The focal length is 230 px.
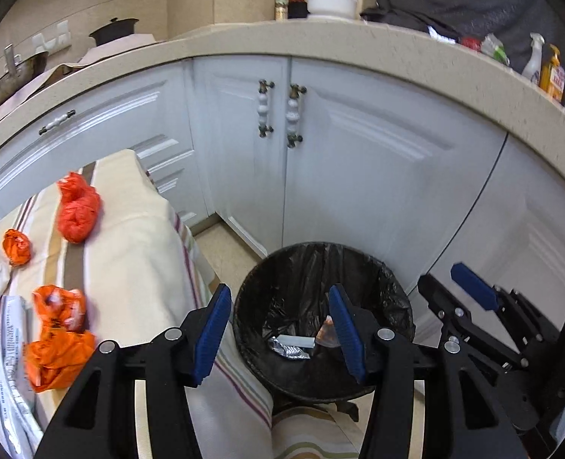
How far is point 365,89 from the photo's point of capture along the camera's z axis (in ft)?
0.857

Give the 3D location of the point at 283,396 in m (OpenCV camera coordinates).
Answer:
(0.002, 0.239, 0.272)

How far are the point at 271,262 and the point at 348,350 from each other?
1.032ft

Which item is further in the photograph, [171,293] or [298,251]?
[298,251]

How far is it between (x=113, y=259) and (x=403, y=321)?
37.9 cm

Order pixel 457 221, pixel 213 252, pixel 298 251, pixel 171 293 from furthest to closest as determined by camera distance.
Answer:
pixel 213 252, pixel 298 251, pixel 457 221, pixel 171 293

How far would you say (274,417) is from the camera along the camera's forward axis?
247mm

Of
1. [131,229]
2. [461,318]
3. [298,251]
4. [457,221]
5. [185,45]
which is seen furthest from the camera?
[185,45]

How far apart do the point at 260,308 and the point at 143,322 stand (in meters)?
0.287

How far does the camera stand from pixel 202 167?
0.786m

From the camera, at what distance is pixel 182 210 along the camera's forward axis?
83.4cm

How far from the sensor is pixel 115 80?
0.394 metres

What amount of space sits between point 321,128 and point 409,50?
206 millimetres

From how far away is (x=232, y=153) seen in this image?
605 millimetres

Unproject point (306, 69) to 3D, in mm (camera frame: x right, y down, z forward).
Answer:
(38, -256, 308)

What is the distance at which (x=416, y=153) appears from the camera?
259mm

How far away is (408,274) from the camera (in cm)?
36.0

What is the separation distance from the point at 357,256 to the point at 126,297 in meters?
0.360

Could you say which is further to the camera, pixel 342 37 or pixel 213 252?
pixel 213 252

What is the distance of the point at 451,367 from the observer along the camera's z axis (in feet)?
0.171

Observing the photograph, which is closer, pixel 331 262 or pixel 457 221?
pixel 457 221

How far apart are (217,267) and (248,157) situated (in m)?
0.485

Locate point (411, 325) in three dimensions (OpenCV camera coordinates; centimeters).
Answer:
(19.5, 14.4, 29.3)
